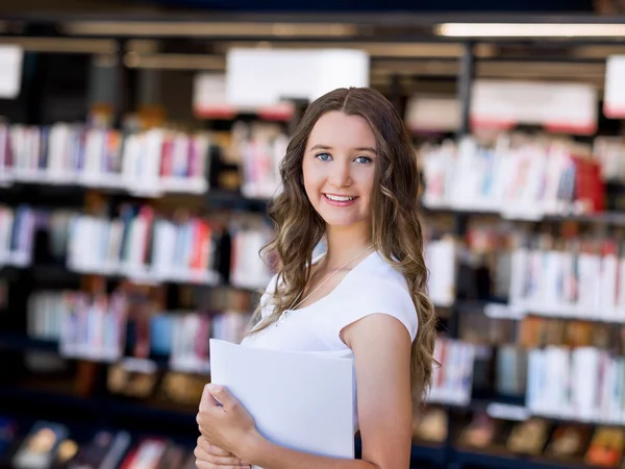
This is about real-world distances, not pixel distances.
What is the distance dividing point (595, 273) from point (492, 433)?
1.28 metres

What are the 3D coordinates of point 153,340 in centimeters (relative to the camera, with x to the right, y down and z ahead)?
(-86, 57, 502)

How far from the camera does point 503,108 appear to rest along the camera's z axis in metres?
5.85

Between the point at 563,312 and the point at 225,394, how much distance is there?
9.70 feet

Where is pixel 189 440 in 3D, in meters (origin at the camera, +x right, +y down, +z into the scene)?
(-0.66, 1.11, 5.02)

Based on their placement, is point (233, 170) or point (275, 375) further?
point (233, 170)

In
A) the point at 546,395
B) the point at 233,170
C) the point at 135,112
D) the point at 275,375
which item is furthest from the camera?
the point at 135,112

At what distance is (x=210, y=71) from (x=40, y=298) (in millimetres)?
3581

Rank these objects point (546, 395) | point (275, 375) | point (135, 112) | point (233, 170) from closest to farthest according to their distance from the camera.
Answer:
point (275, 375)
point (546, 395)
point (233, 170)
point (135, 112)

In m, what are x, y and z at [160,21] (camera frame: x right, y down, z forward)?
(-0.78, -1.10, 4.83)

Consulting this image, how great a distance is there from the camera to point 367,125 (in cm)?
173

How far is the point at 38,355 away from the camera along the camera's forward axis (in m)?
6.76

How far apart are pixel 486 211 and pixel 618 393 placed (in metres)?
1.03

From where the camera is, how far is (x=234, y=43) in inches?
214

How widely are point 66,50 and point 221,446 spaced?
5.03 meters

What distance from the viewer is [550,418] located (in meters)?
4.34

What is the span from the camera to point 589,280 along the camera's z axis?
170 inches

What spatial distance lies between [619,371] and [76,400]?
290 cm

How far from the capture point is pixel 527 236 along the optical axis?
505cm

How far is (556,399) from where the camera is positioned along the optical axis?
4.34 m

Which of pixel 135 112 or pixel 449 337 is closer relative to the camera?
pixel 449 337

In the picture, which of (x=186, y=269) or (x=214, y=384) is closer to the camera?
(x=214, y=384)

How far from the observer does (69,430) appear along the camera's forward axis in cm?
517
